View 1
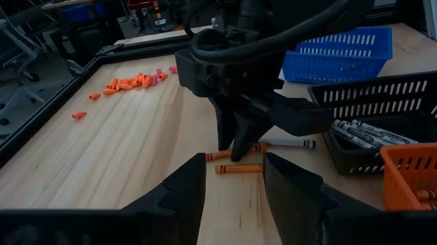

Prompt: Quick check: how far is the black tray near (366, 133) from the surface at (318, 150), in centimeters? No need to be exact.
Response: 6

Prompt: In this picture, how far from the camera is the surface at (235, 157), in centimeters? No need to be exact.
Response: 28

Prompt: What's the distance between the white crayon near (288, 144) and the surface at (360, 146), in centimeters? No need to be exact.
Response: 8

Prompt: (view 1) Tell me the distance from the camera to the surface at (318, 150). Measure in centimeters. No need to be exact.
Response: 27

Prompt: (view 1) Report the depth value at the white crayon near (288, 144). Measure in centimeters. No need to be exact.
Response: 29

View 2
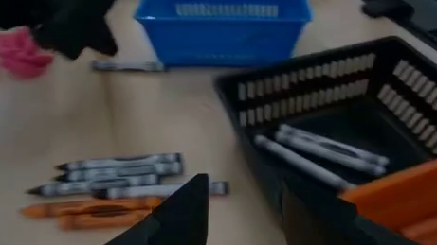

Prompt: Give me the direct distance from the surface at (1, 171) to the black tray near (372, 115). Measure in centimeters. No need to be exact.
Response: 29

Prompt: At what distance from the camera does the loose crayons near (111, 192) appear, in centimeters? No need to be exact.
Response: 20

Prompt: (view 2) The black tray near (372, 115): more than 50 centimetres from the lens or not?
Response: no

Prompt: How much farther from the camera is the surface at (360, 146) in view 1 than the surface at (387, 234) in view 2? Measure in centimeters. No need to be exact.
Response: 19

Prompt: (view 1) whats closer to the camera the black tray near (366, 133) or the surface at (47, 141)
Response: black tray near (366, 133)

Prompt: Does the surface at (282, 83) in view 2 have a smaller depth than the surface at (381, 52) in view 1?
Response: yes

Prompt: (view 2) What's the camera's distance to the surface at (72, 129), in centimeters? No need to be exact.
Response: 26

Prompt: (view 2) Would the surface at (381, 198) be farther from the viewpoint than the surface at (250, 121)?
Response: no

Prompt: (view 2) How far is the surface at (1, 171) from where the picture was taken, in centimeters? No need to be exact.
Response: 23

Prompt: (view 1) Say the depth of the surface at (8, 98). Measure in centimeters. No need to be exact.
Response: 258

